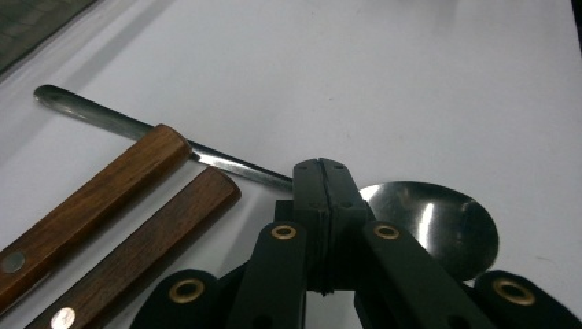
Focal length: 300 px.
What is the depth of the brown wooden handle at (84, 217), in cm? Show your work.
True span ~ 1.5 cm
Opposite edges: (68, 197), (96, 231)
Span in the image = sqrt((96 - 68)**2 + (231 - 197)**2) = 44 px
Depth = focal length * true span / span in the image = 300 * 1.5 / 44 = 10.2 cm
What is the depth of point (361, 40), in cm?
16.5
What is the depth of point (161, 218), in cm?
9.9
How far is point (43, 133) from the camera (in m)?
0.12
